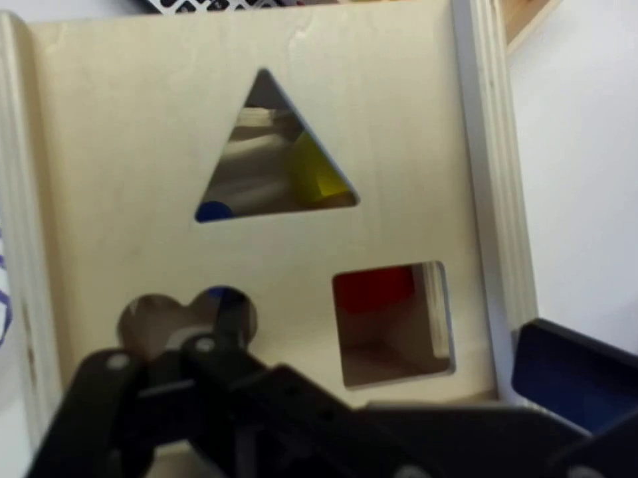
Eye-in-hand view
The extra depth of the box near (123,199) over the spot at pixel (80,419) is 2.0 in.
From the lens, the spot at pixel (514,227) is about 6.1 in away.
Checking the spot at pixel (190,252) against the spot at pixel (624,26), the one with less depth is the spot at pixel (190,252).
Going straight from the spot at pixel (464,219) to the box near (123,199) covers 4.2 in.
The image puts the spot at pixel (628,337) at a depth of 12.4 in.
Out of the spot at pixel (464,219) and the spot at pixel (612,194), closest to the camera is the spot at pixel (464,219).
